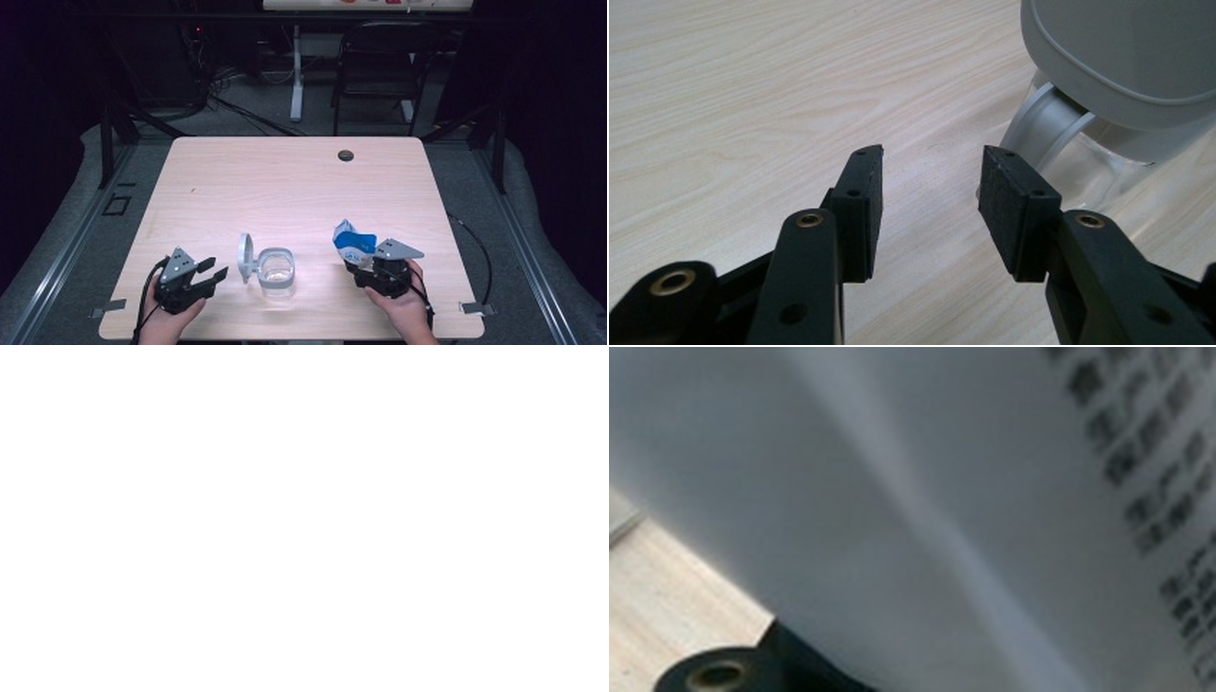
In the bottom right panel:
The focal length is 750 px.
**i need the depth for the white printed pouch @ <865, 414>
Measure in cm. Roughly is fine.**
4 centimeters.

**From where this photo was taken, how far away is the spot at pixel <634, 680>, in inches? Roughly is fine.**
7 inches.

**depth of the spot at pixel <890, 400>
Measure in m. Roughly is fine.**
0.04 meters.

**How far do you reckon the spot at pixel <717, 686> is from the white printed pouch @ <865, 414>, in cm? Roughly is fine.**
4 centimeters.

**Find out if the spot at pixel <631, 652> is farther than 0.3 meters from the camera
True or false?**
False.

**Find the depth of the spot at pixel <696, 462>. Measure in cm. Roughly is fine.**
5 centimeters.

